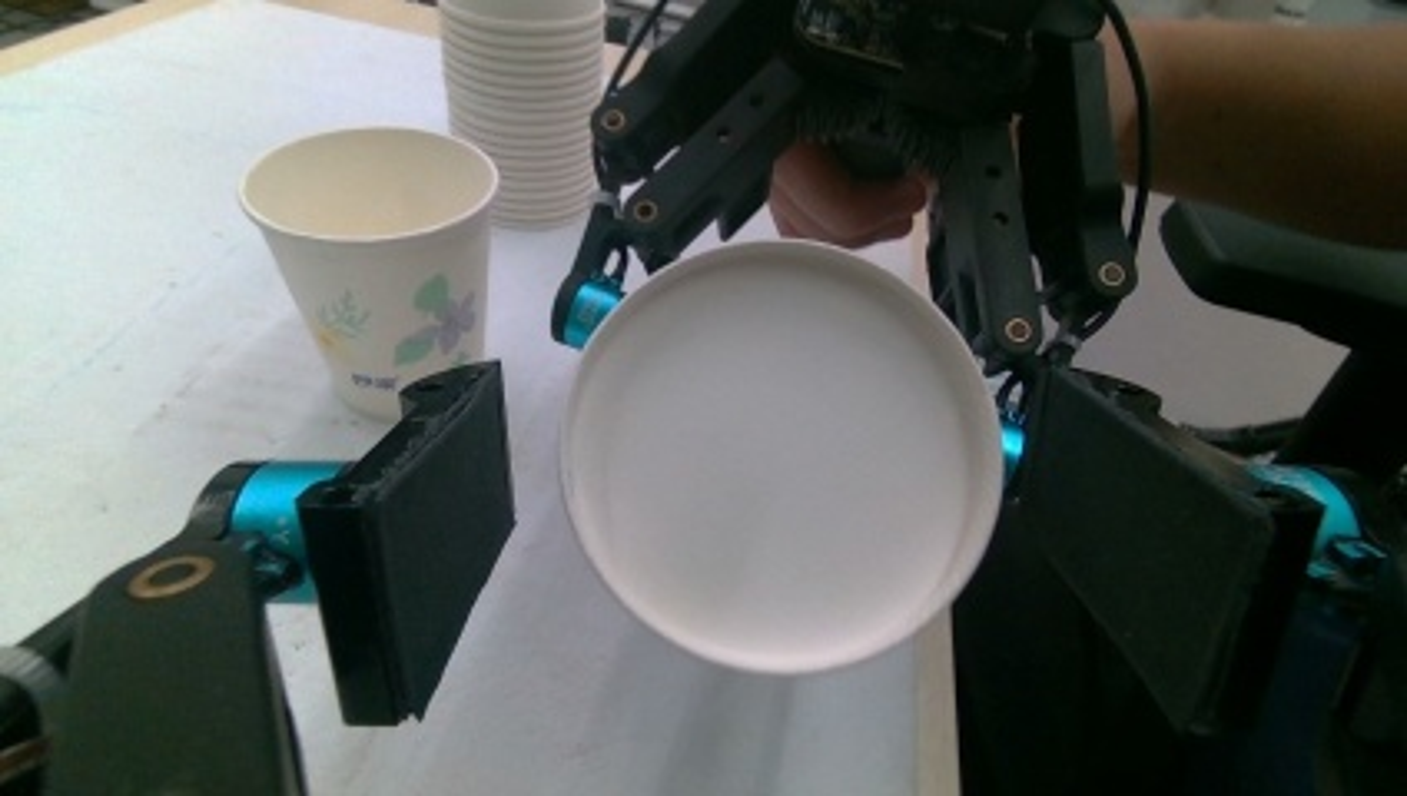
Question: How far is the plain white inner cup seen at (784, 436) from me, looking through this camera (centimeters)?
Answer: 11.1 centimeters.

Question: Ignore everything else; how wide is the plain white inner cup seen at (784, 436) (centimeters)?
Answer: 6.4 centimeters.

